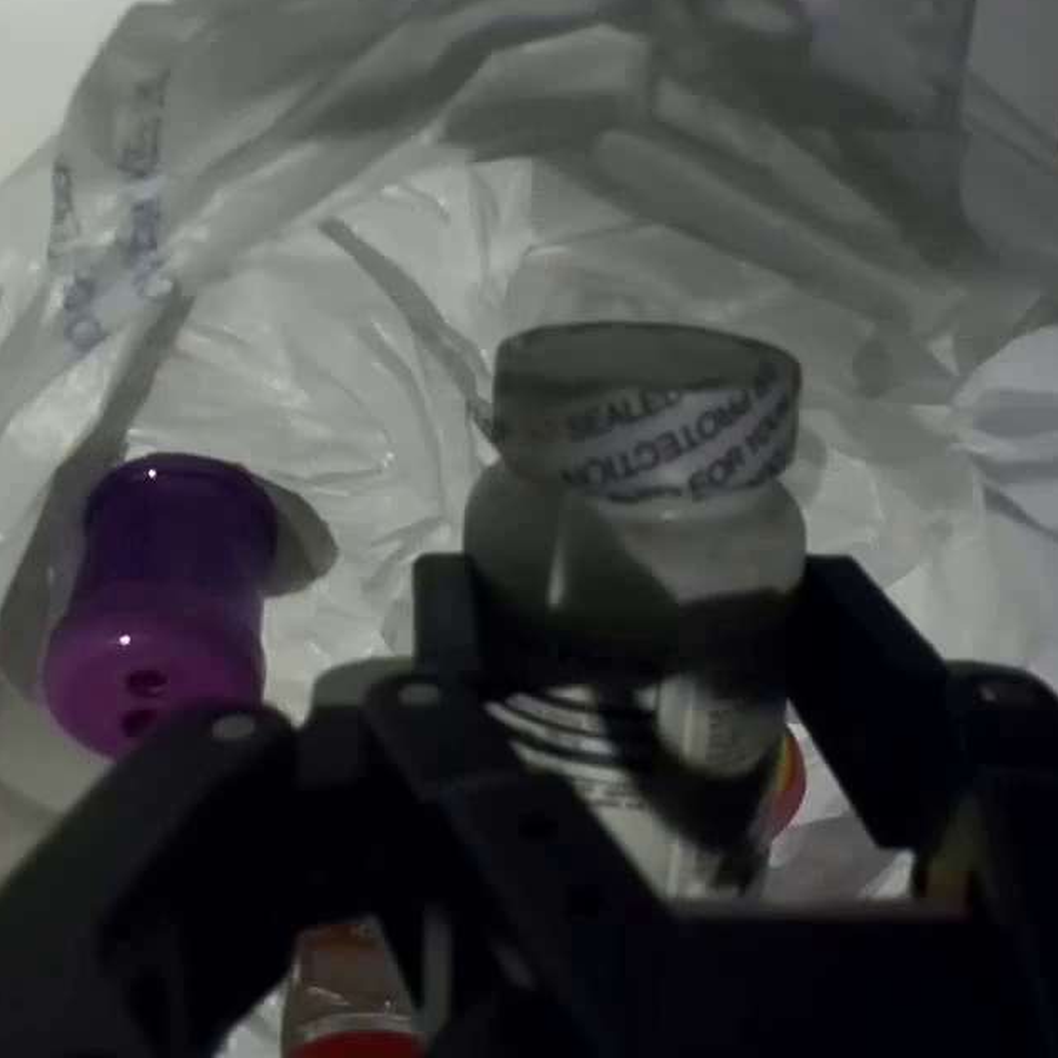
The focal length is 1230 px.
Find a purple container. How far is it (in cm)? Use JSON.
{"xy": [154, 651], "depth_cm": 24.2}
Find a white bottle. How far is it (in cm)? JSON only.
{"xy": [630, 520], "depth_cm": 14.6}
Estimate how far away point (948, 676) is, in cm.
12.9
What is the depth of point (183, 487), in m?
0.272
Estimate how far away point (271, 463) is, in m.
0.269
